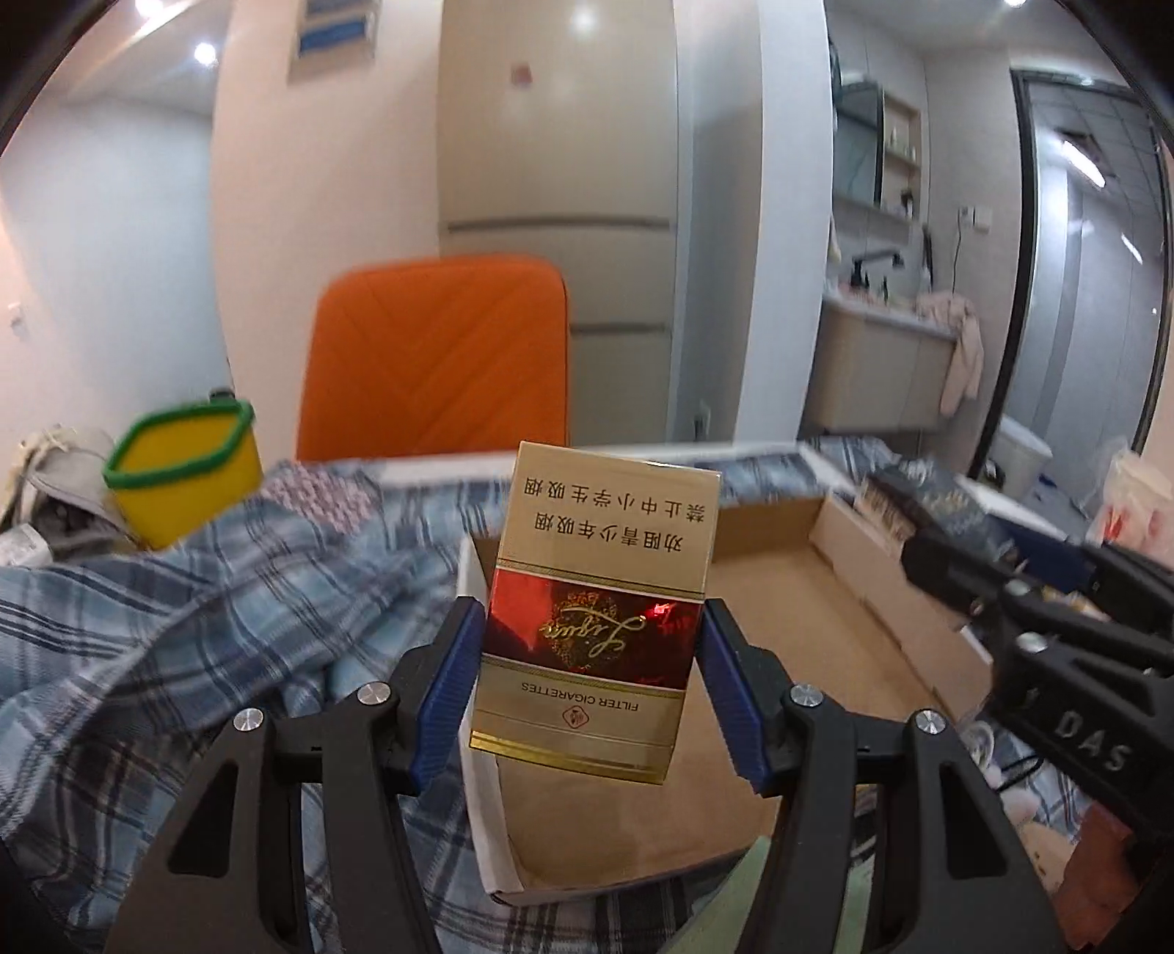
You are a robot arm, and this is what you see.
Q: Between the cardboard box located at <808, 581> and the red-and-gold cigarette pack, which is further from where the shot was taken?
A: the cardboard box
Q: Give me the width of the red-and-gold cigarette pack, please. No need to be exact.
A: 5 centimeters
